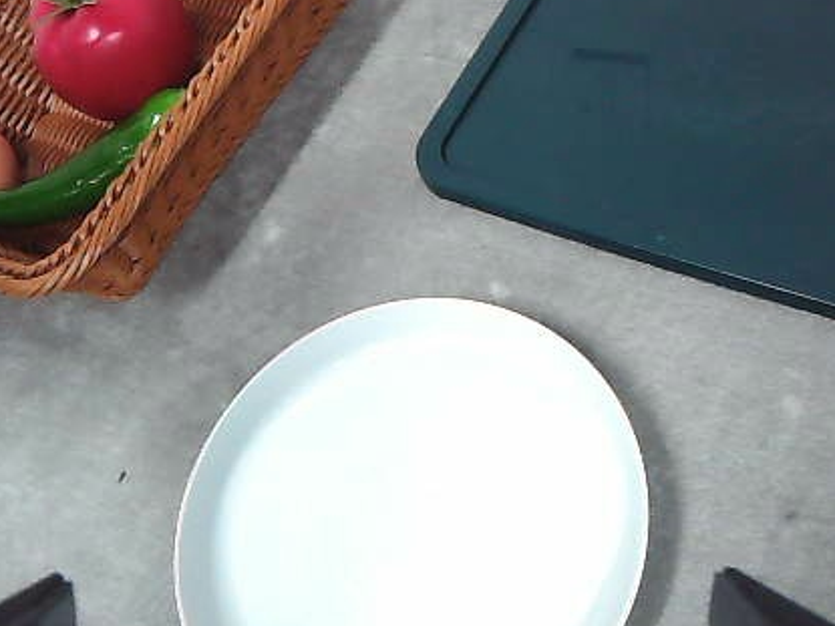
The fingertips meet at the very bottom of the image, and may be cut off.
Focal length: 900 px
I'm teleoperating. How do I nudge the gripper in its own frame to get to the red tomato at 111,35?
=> left: 14.1 cm / up: 7.0 cm / forward: 38.6 cm
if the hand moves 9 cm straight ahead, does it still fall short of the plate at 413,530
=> yes
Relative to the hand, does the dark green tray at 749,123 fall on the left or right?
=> right
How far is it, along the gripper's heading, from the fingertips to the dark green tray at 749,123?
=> around 29.1 cm
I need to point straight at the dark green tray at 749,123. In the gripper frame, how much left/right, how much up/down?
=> right: 14.9 cm / up: 3.6 cm
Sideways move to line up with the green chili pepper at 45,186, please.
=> left: 17.6 cm
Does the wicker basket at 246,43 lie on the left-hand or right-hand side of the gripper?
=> left
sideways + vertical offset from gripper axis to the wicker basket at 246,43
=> left: 6.8 cm / up: 6.7 cm
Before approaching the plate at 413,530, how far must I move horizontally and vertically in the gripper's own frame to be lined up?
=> right: 0.8 cm / down: 10.7 cm
